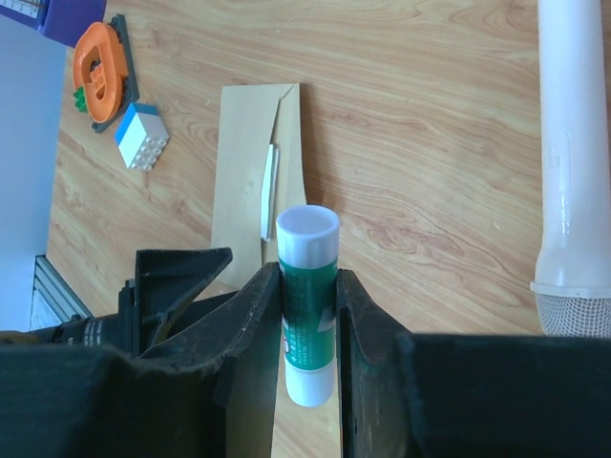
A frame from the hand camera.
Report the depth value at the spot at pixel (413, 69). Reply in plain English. The spot at pixel (413, 69) lies at roughly 311 millimetres from the camera.
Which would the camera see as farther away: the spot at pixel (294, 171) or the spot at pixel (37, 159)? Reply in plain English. Comparing the spot at pixel (294, 171) with the spot at pixel (37, 159), the object at greater depth is the spot at pixel (37, 159).
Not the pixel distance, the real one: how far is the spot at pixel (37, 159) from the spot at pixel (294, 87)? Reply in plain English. Going straight from the spot at pixel (37, 159) to the spot at pixel (294, 87) covers 633 millimetres.
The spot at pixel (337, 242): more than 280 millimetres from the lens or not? Nope
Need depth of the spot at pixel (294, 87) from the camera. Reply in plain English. The distance from the camera to the spot at pixel (294, 87) is 389 millimetres.
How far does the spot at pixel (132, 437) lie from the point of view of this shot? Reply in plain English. The picture puts the spot at pixel (132, 437) at a depth of 44 millimetres.
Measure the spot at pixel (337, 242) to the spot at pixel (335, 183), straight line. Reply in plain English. Going straight from the spot at pixel (337, 242) to the spot at pixel (335, 183) covers 243 millimetres.
